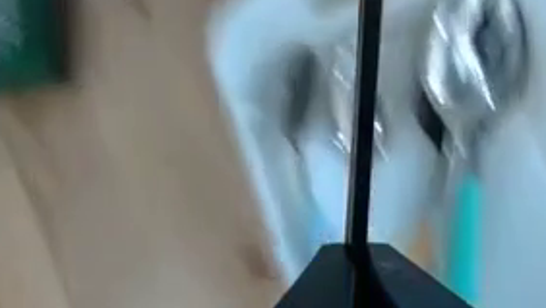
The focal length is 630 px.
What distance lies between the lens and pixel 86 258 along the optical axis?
29.5 cm

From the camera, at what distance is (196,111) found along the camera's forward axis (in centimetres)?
30.9

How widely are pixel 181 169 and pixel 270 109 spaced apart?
0.209 feet

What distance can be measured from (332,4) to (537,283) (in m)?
0.15

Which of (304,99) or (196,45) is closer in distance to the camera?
(304,99)

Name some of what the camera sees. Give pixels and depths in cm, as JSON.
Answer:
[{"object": "white bin", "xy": [506, 215], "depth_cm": 28.0}]

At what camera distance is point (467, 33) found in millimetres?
263

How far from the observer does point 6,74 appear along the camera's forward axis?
0.29 m

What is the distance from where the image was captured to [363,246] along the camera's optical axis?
0.352 feet

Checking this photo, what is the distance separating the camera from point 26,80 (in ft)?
0.94

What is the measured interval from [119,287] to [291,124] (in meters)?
0.11

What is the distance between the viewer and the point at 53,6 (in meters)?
0.29

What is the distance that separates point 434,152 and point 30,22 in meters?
0.19

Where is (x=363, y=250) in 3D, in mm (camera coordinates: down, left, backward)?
(16, -15, -104)

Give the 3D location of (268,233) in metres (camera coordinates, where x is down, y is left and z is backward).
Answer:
(0.037, 0.002, -0.294)

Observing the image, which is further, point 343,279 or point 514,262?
point 514,262

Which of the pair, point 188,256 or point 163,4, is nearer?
point 188,256

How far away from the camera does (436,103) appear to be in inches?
10.70
